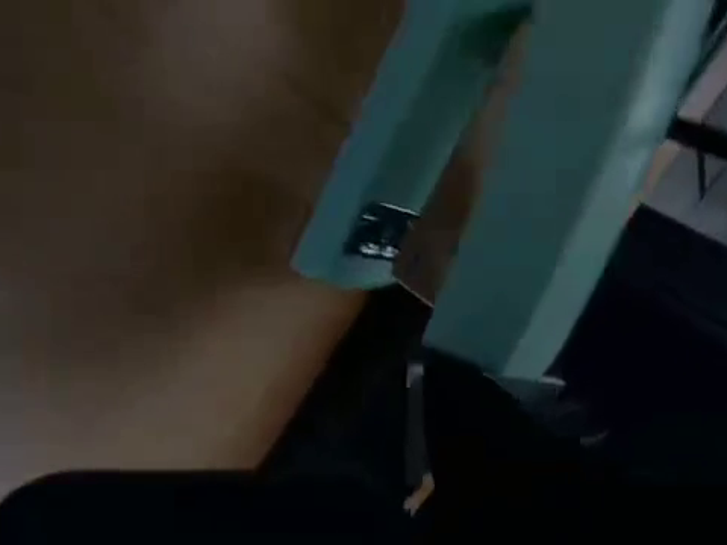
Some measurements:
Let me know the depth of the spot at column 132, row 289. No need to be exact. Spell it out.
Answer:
eleven centimetres
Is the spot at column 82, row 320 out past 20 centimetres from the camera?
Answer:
no
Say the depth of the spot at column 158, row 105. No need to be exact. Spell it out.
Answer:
nine centimetres
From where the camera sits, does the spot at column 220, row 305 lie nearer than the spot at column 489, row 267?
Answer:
no
